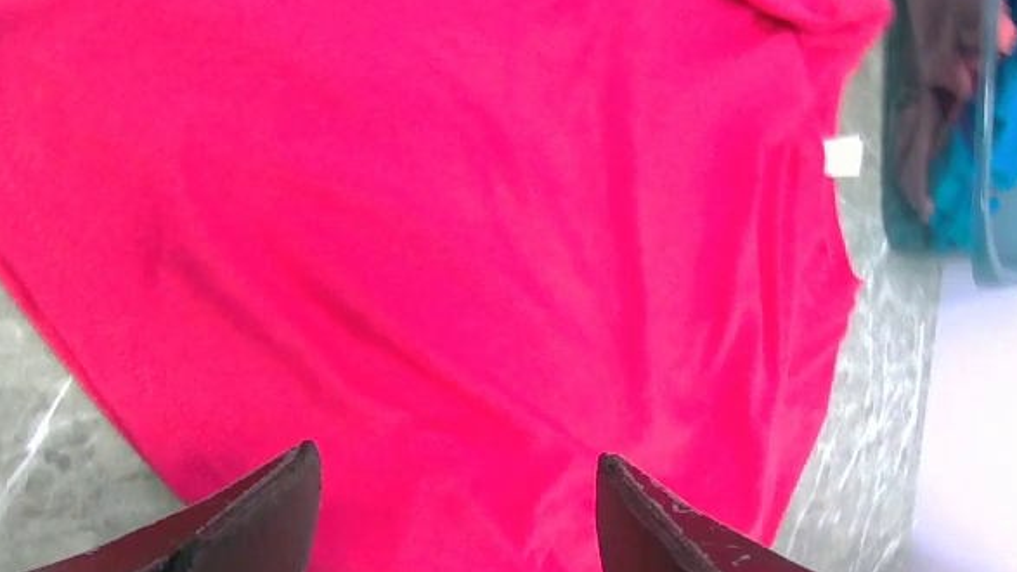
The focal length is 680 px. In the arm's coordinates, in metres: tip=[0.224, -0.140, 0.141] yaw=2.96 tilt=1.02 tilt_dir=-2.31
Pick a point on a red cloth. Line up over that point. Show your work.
Red cloth: pixel (479, 229)
Spot straight below the gripper: (238, 413)
Error right in the picture ≈ 0.110 m
Error up in the picture ≈ 0.077 m
Picture right, in the arm's axes = (cos(yaw), sin(yaw)) = (cos(2.96), sin(2.96)) = (-0.984, 0.181)
Picture up, in the arm's axes = (-sin(yaw), cos(yaw)) = (-0.181, -0.984)
Move = error right * picture right + error up * picture up = 0.110 * (-0.984, 0.181) + 0.077 * (-0.181, -0.984) = (-0.122, -0.056) m
New position = tip + move = (0.224, -0.140) + (-0.122, -0.056) = (0.102, -0.196) m
Length of the move = sqrt((-0.122)^2 + (-0.056)^2) = 0.134 m
Lined up before the move (within 0.02 m)? 0.134 >= 0.02, so no
